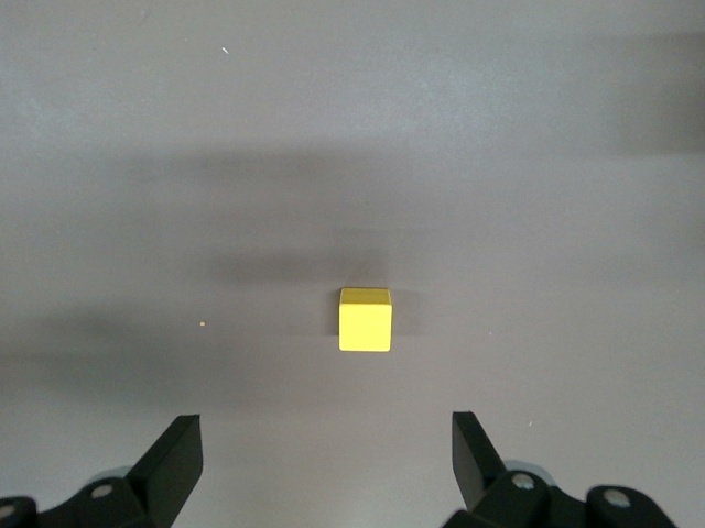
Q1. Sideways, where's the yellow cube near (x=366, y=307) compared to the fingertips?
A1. 23 mm right

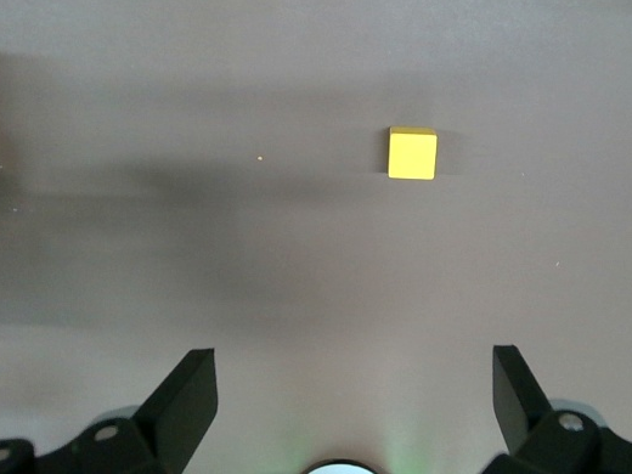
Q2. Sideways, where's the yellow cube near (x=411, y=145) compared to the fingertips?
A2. 41 mm right

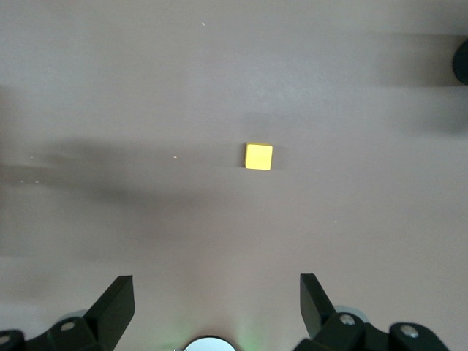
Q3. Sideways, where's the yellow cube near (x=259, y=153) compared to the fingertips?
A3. 61 mm right

